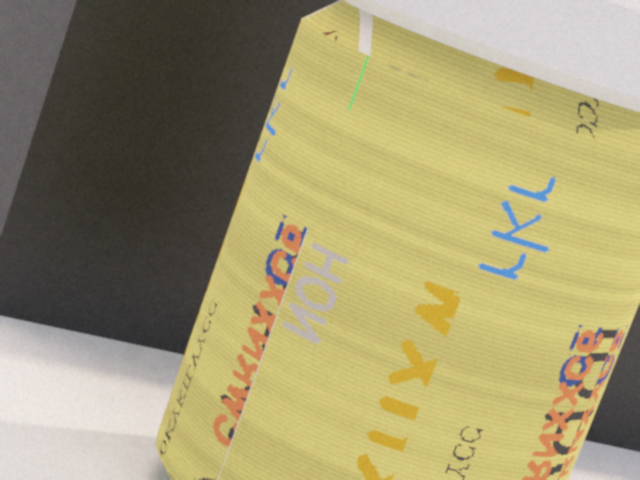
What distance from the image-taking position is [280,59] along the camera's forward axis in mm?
325

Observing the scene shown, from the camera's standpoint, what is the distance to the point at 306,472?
0.237 metres

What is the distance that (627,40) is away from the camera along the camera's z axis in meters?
0.228

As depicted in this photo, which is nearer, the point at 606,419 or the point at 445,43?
the point at 445,43

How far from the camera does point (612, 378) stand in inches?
14.94

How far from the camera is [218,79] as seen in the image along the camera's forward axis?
0.322 metres

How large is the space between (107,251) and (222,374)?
0.084m

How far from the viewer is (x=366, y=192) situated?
0.232 meters

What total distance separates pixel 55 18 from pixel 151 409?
0.077 metres

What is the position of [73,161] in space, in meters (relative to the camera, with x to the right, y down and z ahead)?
(-0.046, -0.015, 0.316)

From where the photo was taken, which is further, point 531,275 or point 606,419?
point 606,419

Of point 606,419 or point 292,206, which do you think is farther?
point 606,419

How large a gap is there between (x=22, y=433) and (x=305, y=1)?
10.6 cm

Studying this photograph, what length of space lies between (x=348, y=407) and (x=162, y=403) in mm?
76

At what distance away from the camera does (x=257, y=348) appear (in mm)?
242

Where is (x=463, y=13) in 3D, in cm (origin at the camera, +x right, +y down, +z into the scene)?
(1.9, -3.1, 22.8)

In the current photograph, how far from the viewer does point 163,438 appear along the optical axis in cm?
25.9

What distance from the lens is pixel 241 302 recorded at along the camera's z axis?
246 millimetres

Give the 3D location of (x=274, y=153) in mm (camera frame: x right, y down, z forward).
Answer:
(-7, -13, 246)

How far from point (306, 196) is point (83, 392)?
3.00 inches

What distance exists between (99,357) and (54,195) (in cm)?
3.2
